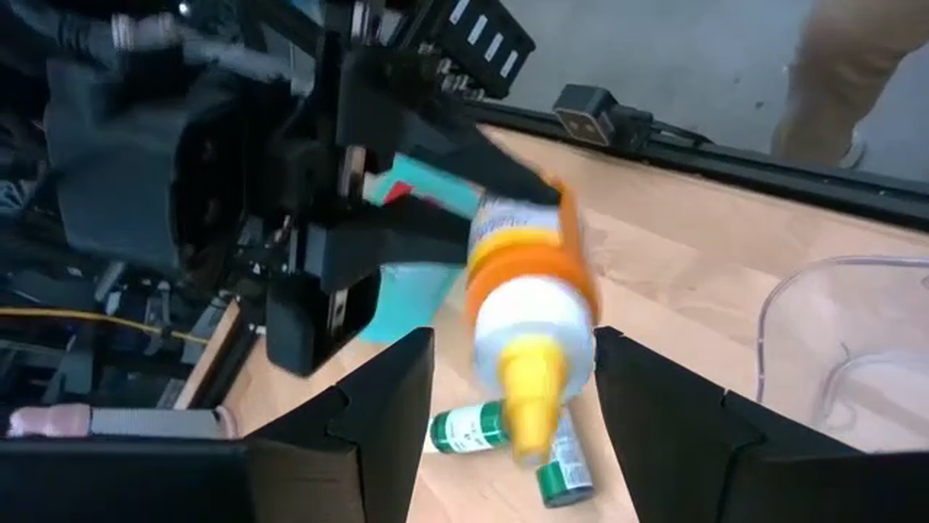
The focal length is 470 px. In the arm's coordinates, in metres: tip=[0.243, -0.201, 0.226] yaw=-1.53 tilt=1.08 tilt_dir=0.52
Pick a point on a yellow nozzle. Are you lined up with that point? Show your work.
Yellow nozzle: pixel (533, 362)
Where the gripper would land if lowered straight down: (512, 348)
Offset right in the image ≈ 0.005 m
Offset up in the image ≈ -0.004 m
Image right, in the arm's axes = (cos(yaw), sin(yaw)) = (cos(-1.53), sin(-1.53)) = (0.041, -0.999)
Image up, in the arm's axes = (-sin(yaw), cos(yaw)) = (0.999, 0.041)
Move = offset right × image right + offset up × image up = 0.005 × (0.041, -0.999) + (-0.004) × (0.999, 0.041) = (-0.004, -0.005) m
Target = tip + move = (0.243, -0.201) + (-0.004, -0.005) = (0.239, -0.206) m
Length of the move = √((-0.004)² + (-0.005)²) = 0.006 m
Lined up (within 0.02 m)? 0.006 < 0.02, so yes
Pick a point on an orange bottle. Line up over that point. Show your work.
Orange bottle: pixel (533, 299)
Where the gripper would land if lowered straight down: (512, 348)
Offset right in the image ≈ 0.004 m
Offset up in the image ≈ 0.012 m
Image right, in the arm's axes = (cos(yaw), sin(yaw)) = (cos(-1.53), sin(-1.53)) = (0.041, -0.999)
Image up, in the arm's axes = (-sin(yaw), cos(yaw)) = (0.999, 0.041)
Move = offset right × image right + offset up × image up = 0.004 × (0.041, -0.999) + 0.012 × (0.999, 0.041) = (0.012, -0.004) m
Target = tip + move = (0.243, -0.201) + (0.012, -0.004) = (0.255, -0.205) m
Length of the move = √(0.012² + (-0.004)²) = 0.013 m
Lined up already (within 0.02 m)? 0.013 < 0.02, so yes
